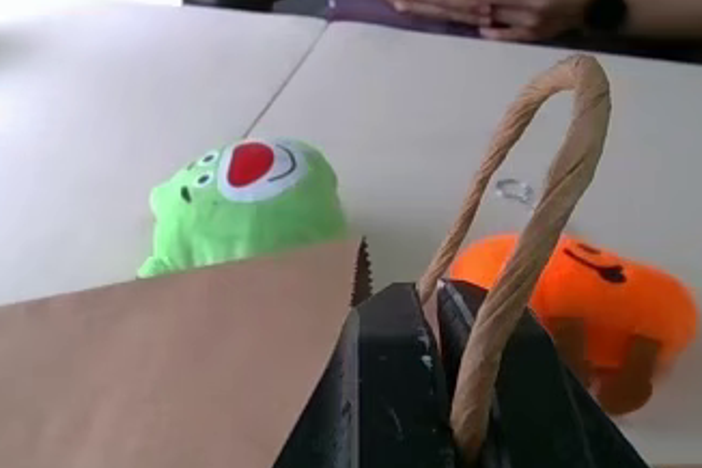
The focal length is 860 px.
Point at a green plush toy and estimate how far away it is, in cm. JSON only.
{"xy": [253, 197], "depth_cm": 34.3}
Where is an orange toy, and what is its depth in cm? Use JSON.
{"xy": [616, 315], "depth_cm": 30.7}
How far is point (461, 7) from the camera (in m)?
0.781
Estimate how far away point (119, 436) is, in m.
0.185
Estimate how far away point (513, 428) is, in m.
0.065
